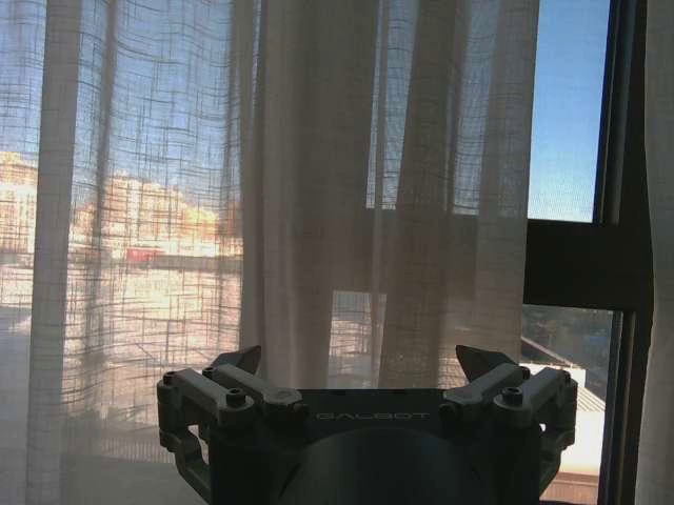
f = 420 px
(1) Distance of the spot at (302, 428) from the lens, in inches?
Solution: approximately 4 inches
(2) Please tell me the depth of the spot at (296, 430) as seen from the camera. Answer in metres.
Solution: approximately 0.11 metres
